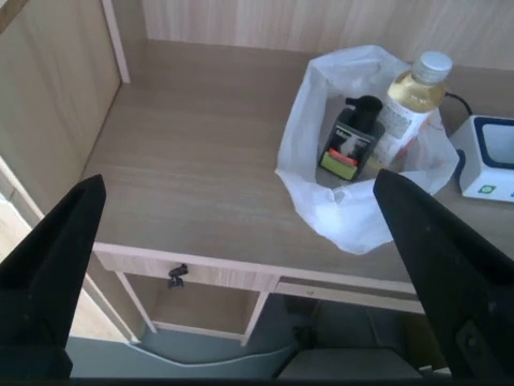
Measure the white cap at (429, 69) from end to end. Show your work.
True span ≈ 4.0 cm
Opposite edges: (421, 81), (442, 54)
Apparent span = √((442 - 421)² + (81 - 54)²) = 34 px
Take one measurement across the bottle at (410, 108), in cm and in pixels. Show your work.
True span ≈ 6.1 cm
Opposite edges: (388, 92), (426, 120)
Apparent span = √((426 - 388)² + (120 - 92)²) = 47 px
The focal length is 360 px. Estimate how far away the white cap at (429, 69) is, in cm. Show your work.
Distance from the camera = focal length · true span / apparent span = 360 · 4.0 / 34 = 42.4 cm
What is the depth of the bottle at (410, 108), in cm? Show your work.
Distance from the camera = focal length · true span / apparent span = 360 · 6.1 / 47 = 46.7 cm
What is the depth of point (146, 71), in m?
0.678
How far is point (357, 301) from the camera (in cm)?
57.3
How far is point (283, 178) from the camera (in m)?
0.465
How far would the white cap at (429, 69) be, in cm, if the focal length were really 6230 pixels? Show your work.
Distance from the camera = focal length · true span / apparent span = 6230 · 4.0 / 34 = 732.9 cm
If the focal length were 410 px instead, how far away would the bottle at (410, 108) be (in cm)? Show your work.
Distance from the camera = focal length · true span / apparent span = 410 · 6.1 / 47 = 53.2 cm
